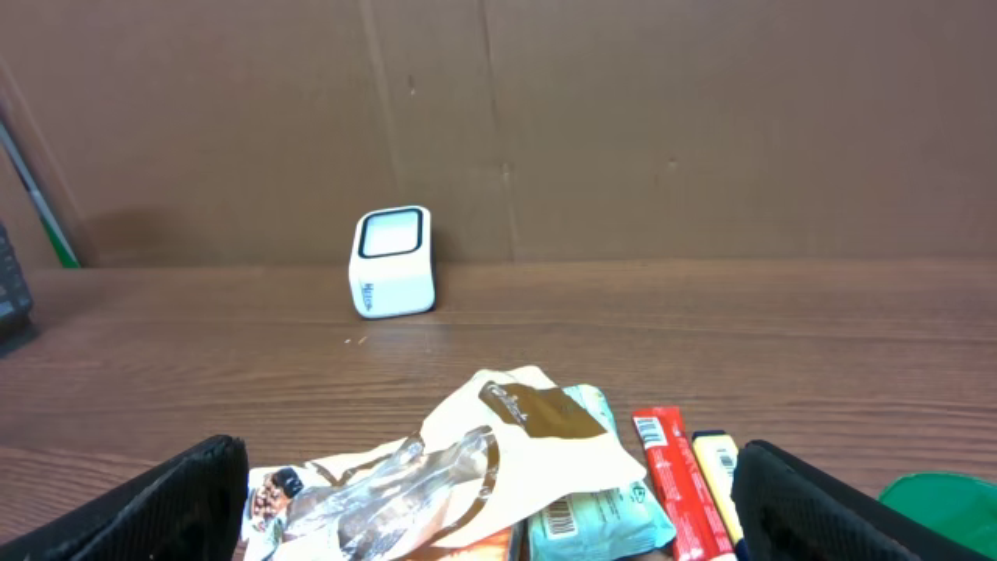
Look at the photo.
Is the breadth of the white barcode scanner smaller than 5.4 cm? No.
depth from camera for the white barcode scanner
Answer in centimetres. 54.6 cm.
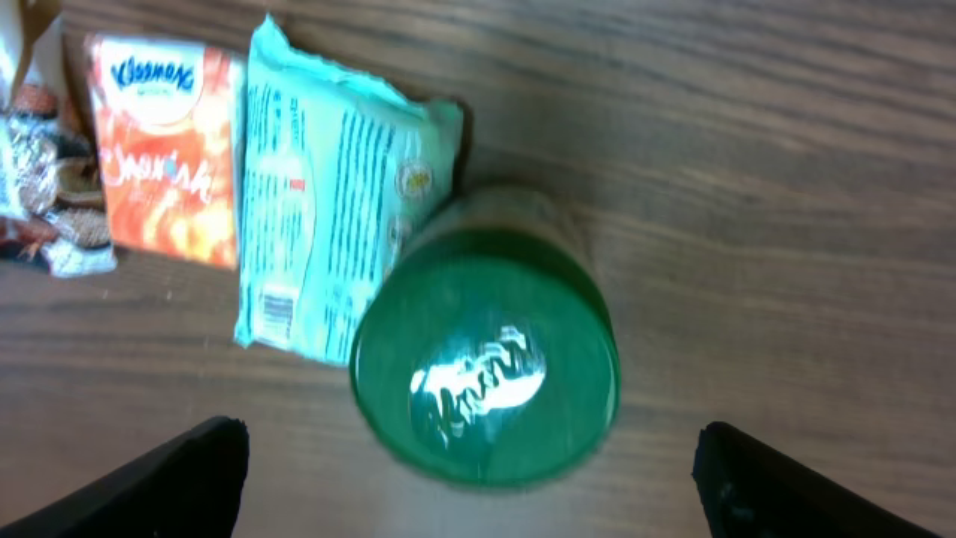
depth from camera for the barcode @ (274, 316)
Answer in centimetres. 19.4 cm.
